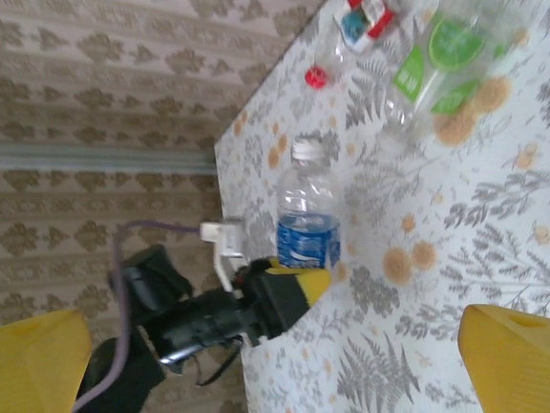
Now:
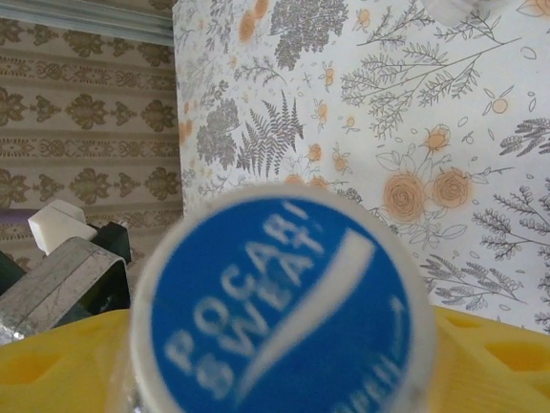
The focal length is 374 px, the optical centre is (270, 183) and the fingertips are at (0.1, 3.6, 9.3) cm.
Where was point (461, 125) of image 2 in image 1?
[420, 212]
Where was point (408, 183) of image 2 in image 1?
[397, 255]
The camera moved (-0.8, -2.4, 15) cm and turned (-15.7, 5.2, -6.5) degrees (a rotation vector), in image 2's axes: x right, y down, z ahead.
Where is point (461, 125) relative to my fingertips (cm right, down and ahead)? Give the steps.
In image 1: (420, 212)
Lens distortion: small
With the camera's turn undone = (420, 212) rotated by (15.7, -5.2, 6.5) degrees = (385, 124)
Parallax in x = 385 - 461 = -76 px
Pixels from centre = 385 - 270 = 115 px
Depth = (focal length × move right - pixels from centre × move ahead) / parallax = (374 × (-0.8) - 115 × 15) / (-76) = (-299.2 - 1725) / (-76) = -2024.2 / (-76) = 26.6 cm
Right of the camera ≈ 13.8 cm
Down from the camera ≈ -4.1 cm
Offset = (right, down, depth) - fingertips = (13.8, -4.1, 26.6) - (0.1, 3.6, 9.3) = (13.7, -7.7, 17.3) cm
If I closed now, would that point be between the fingertips? no
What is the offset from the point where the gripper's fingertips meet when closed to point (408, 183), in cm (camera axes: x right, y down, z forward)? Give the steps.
In image 1: (397, 255)
Lens distortion: small
With the camera's turn undone = (397, 255) rotated by (15.7, -5.2, 6.5) degrees = (355, 163)
Parallax in x = 355 - 408 = -53 px
Pixels from centre = 355 - 270 = 85 px
Depth = (focal length × move right - pixels from centre × move ahead) / parallax = (374 × (-0.8) - 85 × 15) / (-53) = (-299.2 - 1275) / (-53) = -1574.2 / (-53) = 29.7 cm
Right of the camera = (x - centre x) × depth / focal length = (408 - 270) × 29.7 / 374 = 11.0 cm
Down from the camera = (y - centre y) × depth / focal length = (183 - 183) × 29.7 / 374 = 0.0 cm
Offset = (right, down, depth) - fingertips = (11.0, 0.0, 29.7) - (0.1, 3.6, 9.3) = (10.9, -3.6, 20.4) cm
If I closed now, would that point be between the fingertips? no
